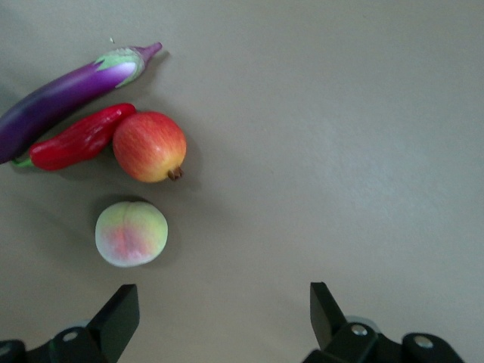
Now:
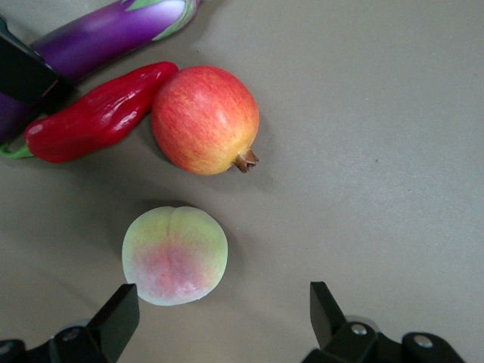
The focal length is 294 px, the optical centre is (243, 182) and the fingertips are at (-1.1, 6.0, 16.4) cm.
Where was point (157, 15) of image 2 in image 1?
[117, 73]
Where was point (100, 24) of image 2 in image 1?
[78, 79]
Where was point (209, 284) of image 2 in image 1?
[150, 253]
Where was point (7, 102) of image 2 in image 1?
[18, 132]
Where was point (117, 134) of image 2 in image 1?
[92, 153]
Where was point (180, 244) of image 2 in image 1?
[131, 226]
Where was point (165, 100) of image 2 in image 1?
[119, 135]
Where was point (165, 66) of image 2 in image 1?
[124, 106]
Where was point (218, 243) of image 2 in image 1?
[157, 226]
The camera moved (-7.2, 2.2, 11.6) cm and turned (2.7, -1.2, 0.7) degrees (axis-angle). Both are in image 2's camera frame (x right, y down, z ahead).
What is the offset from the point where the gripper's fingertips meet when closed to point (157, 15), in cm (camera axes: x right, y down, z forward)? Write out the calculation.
Match in image 1: (117, 73)
Lens distortion: small
Without the rotation = (117, 73) rotated by (-2.7, 1.2, -0.7) degrees = (125, 91)
Disparity in y = 91 - 15 = 76 px
Pixels from centre = 91 - 182 = -91 px
Depth = (focal length * move down - pixels from centre * move ahead) / disparity = (294 * 2.2 - (-91) * 11.6) / 76 = (646.8 - (-1055.6)) / 76 = 1702.4 / 76 = 22.4 cm
Right of the camera ≈ -6.7 cm
Down from the camera ≈ -12.9 cm
From the fingertips = (right, down, depth) - fingertips = (-6.7, -12.9, 22.4) - (-1.1, 6.0, 16.4) = (-5.6, -18.9, 6.0) cm
Is that point where the fingertips would close? no
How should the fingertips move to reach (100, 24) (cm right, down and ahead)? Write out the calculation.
Match in image 1: (78, 79)
Lens distortion: small
Without the rotation = (78, 79) rotated by (-2.7, 1.2, -0.7) degrees = (87, 97)
Disparity in y = 97 - 24 = 73 px
Pixels from centre = 97 - 182 = -85 px
Depth = (focal length * move down - pixels from centre * move ahead) / disparity = (294 * 2.2 - (-85) * 11.6) / 73 = (646.8 - (-986)) / 73 = 1632.8 / 73 = 22.4 cm
Right of the camera ≈ -11.1 cm
Down from the camera ≈ -12.3 cm
From the fingertips = (right, down, depth) - fingertips = (-11.1, -12.3, 22.4) - (-1.1, 6.0, 16.4) = (-10.0, -18.3, 6.0) cm
Is that point where the fingertips would close? no
